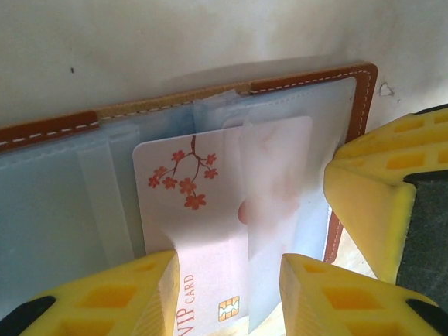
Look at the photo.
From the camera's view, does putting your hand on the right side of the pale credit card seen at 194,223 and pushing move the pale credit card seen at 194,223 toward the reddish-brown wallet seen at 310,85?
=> no
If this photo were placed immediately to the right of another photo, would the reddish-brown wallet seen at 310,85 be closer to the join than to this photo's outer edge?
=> no
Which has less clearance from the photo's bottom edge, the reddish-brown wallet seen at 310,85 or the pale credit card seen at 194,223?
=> the pale credit card
